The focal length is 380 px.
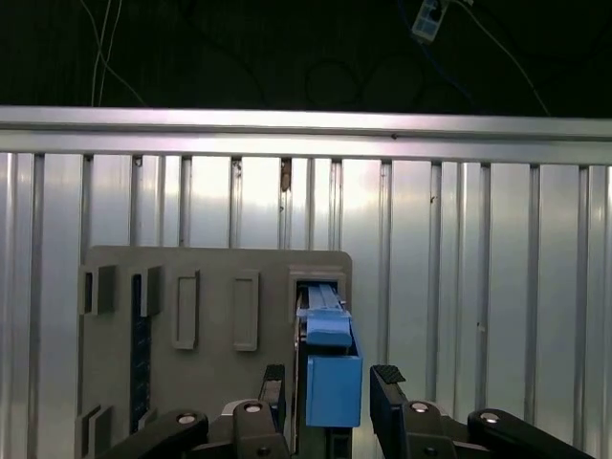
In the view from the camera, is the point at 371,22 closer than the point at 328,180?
No

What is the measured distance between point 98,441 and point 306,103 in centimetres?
102.3

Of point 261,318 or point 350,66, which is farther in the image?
point 350,66

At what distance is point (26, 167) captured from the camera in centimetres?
30.2

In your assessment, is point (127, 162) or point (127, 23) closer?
point (127, 162)

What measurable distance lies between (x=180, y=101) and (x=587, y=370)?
114.7 cm

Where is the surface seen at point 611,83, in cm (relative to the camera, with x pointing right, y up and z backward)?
(93.4, 46.1, -114.1)

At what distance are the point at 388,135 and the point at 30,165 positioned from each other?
0.29 metres

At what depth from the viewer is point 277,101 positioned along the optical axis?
3.701 feet

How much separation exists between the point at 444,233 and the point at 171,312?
0.724 ft

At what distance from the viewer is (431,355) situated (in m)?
0.30

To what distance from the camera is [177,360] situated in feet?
0.96

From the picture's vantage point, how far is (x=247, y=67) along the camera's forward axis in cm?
113.0

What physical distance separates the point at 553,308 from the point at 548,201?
0.09 m

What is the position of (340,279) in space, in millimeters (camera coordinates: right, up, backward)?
(26, -32, -270)

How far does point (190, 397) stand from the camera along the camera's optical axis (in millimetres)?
292

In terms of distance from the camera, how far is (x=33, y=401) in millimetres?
301

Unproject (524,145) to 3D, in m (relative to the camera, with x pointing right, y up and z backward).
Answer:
(0.177, 0.072, -0.302)

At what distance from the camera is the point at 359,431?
29.8 centimetres

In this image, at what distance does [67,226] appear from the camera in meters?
0.30

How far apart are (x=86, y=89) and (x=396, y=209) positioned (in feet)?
3.92
